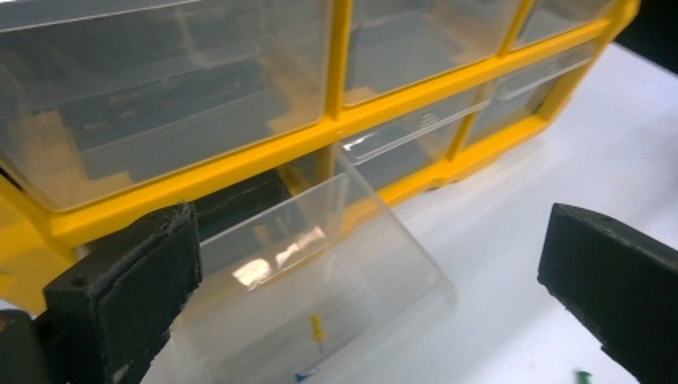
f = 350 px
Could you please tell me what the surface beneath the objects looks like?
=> A plain, white surface
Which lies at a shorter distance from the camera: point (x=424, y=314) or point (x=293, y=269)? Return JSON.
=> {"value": "point (x=424, y=314)"}
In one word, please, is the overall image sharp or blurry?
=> Blurry
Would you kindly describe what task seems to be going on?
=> The gripper seems to be sorting pushpins into an open clear drawer of a yellow-framed organizer.
